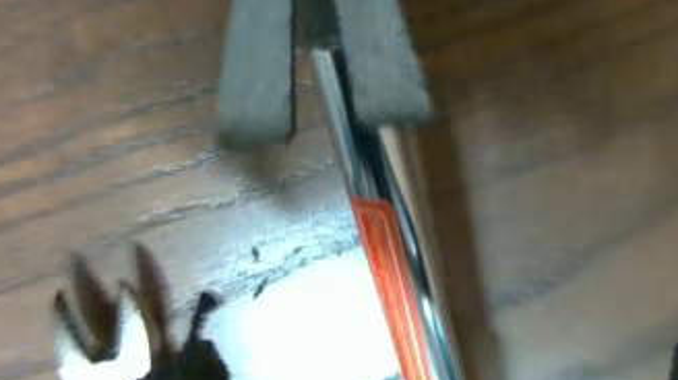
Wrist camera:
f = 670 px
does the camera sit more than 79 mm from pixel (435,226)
Yep
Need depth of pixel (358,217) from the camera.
9.2 cm
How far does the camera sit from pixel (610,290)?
12.0 cm
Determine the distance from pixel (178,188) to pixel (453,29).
5.5 cm
